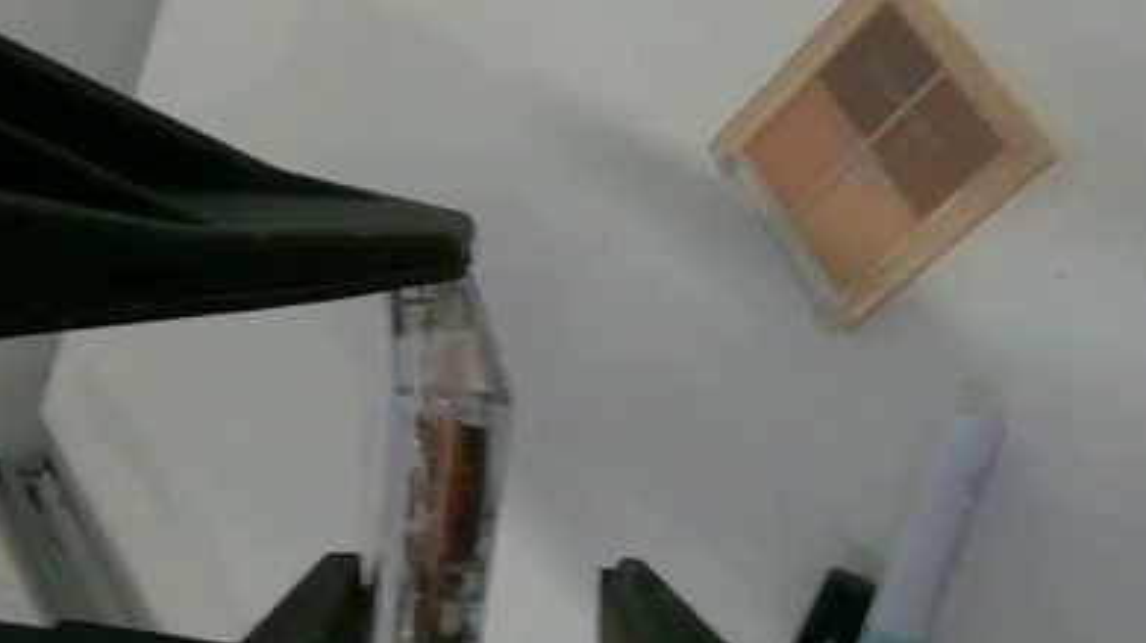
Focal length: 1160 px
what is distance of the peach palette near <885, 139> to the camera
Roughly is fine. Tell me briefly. The peach palette near <885, 139> is at a depth of 29 centimeters.
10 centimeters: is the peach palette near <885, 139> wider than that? no
